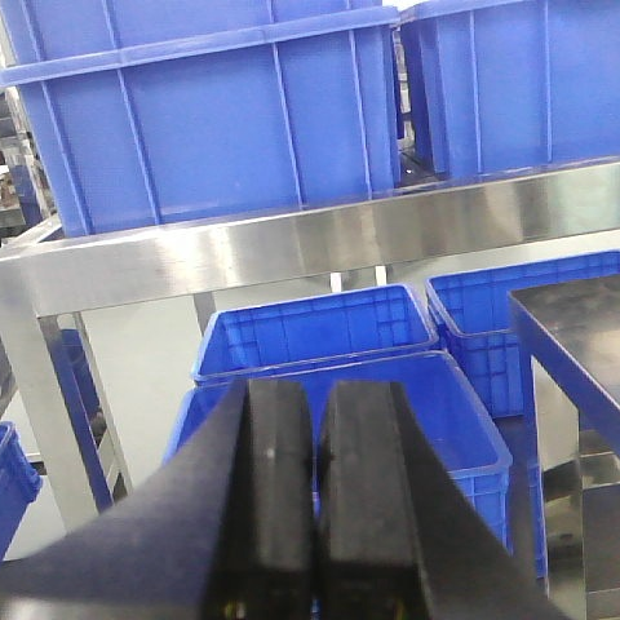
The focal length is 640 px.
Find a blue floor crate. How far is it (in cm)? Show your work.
Position in the image: (380, 322)
Edges: (199, 350), (425, 315)
Size in the image = sqrt((425 - 199)^2 + (350 - 315)^2) = 229 px
Physical size ≈ 43.7 cm
Depth = focal length * physical size / size in the image = 640 * 43.7 / 229 = 122.1 cm
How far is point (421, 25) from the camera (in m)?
0.59
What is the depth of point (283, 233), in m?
0.56
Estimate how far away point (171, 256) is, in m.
0.56
